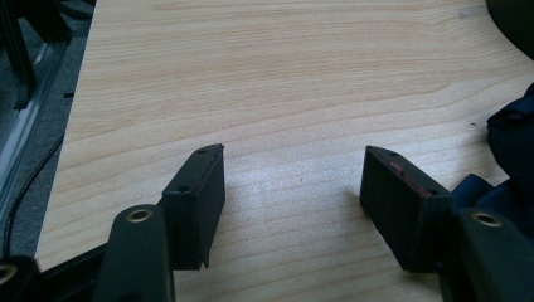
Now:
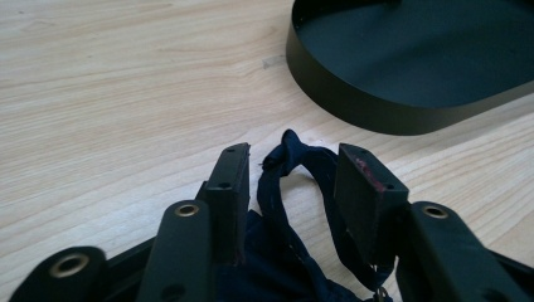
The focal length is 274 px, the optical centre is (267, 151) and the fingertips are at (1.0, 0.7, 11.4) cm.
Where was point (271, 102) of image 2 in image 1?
[475, 56]
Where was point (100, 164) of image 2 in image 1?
[279, 92]
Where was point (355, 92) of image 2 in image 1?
out of view
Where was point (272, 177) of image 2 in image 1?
[518, 134]
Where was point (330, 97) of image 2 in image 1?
out of view
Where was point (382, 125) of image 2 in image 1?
out of view
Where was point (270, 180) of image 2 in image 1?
[515, 138]
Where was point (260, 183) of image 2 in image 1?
[493, 142]
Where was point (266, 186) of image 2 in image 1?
[510, 145]
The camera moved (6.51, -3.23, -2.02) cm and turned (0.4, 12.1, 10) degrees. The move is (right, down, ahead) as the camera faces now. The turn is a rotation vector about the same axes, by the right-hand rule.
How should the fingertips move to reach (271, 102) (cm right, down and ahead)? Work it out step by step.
Same point in image 1: (475, 56)
Lens distortion: small
Corrected for the turn = (475, 56) rotated by (-0.4, -12.1, -10) degrees = (379, 43)
Parallax in x = 379 - 271 = 108 px
Pixels from centre = 379 - 267 = 112 px
Depth = (focal length × move right - pixels from centre × move ahead) / parallax = (274 × 6.51 - 112 × (-2.02)) / 108 = (1783.74 - (-226.24)) / 108 = 2009.98 / 108 = 18.6 cm
Right of the camera = (x - centre x) × depth / focal length = (271 - 267) × 18.6 / 274 = 0.3 cm
Down from the camera = (y - centre y) × depth / focal length = (102 - 151) × 18.6 / 274 = -3.3 cm
Offset = (right, down, depth) - fingertips = (0.3, -3.3, 18.6) - (1.0, 0.7, 11.4) = (-0.7, -4.0, 7.2) cm
Is that point where the fingertips would close? no
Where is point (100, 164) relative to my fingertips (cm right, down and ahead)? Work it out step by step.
Same point in image 1: (279, 92)
Lens distortion: small
Corrected for the turn = (279, 92) rotated by (-0.4, -12.1, -10) degrees = (210, 97)
Parallax in x = 210 - 100 = 110 px
Pixels from centre = 210 - 267 = -57 px
Depth = (focal length × move right - pixels from centre × move ahead) / parallax = (274 × 6.51 - (-57) × (-2.02)) / 110 = (1783.74 - 115.14) / 110 = 1668.6 / 110 = 15.2 cm
Right of the camera = (x - centre x) × depth / focal length = (100 - 267) × 15.2 / 274 = -9.3 cm
Down from the camera = (y - centre y) × depth / focal length = (164 - 151) × 15.2 / 274 = 0.7 cm
Offset = (right, down, depth) - fingertips = (-9.3, 0.7, 15.2) - (1.0, 0.7, 11.4) = (-10.3, 0.0, 3.8) cm
Is that point where the fingertips would close? no
